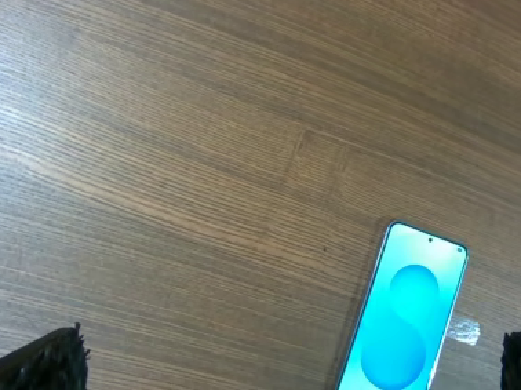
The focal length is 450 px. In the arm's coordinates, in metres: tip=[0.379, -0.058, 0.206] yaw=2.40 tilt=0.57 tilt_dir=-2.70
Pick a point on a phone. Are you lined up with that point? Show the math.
Phone: at (389, 371)
Going straight down, the gripper lands at: (224, 267)
Gap right in the picture ≈ 0.121 m
Gap up in the picture ≈ -0.078 m
Picture right, in the arm's axes = (cos(yaw), sin(yaw)) = (cos(2.40), sin(2.40)) = (-0.737, 0.675)
Picture up, in the arm's axes = (-sin(yaw), cos(yaw)) = (-0.675, -0.737)
Move = gap right · picture right + gap up · picture up = 0.121 · (-0.737, 0.675) + (-0.078) · (-0.675, -0.737) = (-0.037, 0.139) m
Goal = tip + move = (0.379, -0.058) + (-0.037, 0.139) = (0.342, 0.081) m
Length of the move = √((-0.037)² + 0.139²) = 0.144 m
Lined up (within 0.02 m)? 0.144 ≥ 0.02, so no
